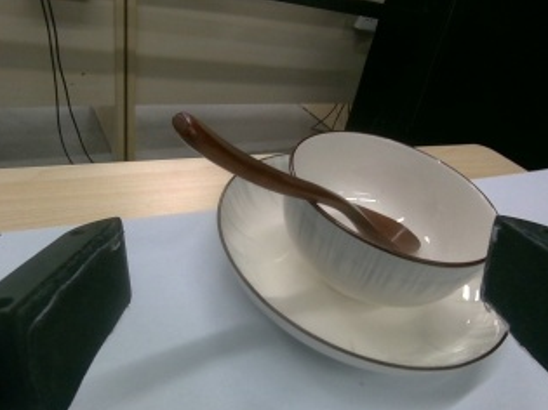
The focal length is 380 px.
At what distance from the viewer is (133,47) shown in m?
1.231

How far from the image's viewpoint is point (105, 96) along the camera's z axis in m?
1.265

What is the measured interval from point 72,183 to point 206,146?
22.1 centimetres

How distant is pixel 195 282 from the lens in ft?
0.696

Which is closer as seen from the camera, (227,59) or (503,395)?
(503,395)

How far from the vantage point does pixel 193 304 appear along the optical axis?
20.0 centimetres

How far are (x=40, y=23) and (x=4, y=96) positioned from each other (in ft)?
0.804

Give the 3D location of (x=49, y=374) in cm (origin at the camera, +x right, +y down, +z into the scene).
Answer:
(-3.6, 2.7, 5.9)

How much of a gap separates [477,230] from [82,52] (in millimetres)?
1268

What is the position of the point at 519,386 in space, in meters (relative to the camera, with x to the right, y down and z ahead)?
(0.134, 0.100, 0.207)

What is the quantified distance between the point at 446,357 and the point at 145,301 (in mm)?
153

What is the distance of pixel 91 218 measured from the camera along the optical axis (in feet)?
0.861

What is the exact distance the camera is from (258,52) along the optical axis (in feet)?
4.830

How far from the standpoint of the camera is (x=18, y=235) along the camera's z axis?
20.9cm

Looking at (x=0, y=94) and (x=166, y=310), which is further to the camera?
(x=0, y=94)

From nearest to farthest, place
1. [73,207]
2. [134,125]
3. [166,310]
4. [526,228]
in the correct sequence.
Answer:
[526,228] < [166,310] < [73,207] < [134,125]

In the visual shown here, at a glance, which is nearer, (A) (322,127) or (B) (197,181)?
(B) (197,181)

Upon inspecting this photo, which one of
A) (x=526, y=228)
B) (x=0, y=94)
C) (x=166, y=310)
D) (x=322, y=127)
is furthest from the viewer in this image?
(x=322, y=127)

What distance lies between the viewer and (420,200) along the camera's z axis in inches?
9.34

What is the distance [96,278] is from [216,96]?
59.17 inches

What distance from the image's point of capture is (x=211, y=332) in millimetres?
188

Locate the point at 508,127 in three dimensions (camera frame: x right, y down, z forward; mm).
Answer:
(720, -238, 1164)

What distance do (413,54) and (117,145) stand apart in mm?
1098
